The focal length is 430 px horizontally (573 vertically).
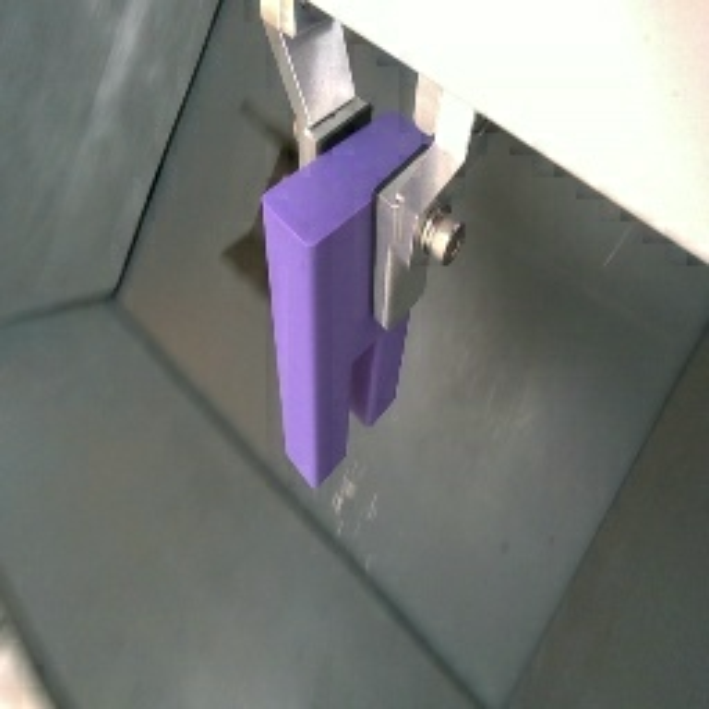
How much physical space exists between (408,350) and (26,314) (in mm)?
459

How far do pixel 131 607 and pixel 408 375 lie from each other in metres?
0.27

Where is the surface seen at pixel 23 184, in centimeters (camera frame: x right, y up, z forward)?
(-36.2, 14.3, 47.9)

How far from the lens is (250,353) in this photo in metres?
0.45

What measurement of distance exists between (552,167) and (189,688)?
414 mm

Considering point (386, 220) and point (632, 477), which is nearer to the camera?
point (386, 220)

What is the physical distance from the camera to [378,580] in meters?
0.38

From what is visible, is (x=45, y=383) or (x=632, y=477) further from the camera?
(x=45, y=383)

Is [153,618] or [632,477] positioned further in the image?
[153,618]

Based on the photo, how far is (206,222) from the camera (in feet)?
1.57

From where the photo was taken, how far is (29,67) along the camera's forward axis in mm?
455

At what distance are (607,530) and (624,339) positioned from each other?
0.10 meters

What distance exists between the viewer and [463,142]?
10.7 centimetres

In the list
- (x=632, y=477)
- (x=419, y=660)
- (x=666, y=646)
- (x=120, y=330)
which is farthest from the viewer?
(x=120, y=330)

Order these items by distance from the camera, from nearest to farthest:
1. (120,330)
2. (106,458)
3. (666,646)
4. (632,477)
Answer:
(666,646)
(632,477)
(106,458)
(120,330)

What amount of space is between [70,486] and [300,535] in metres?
0.22

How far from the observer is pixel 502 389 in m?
0.34

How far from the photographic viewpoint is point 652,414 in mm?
304

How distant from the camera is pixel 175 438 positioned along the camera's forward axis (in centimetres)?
43.9

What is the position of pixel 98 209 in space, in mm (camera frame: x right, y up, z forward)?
(-291, 128, 502)

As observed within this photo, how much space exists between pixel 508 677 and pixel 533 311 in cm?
21.5

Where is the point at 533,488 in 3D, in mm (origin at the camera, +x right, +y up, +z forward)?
(144, -78, 332)

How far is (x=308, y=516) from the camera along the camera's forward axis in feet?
1.35
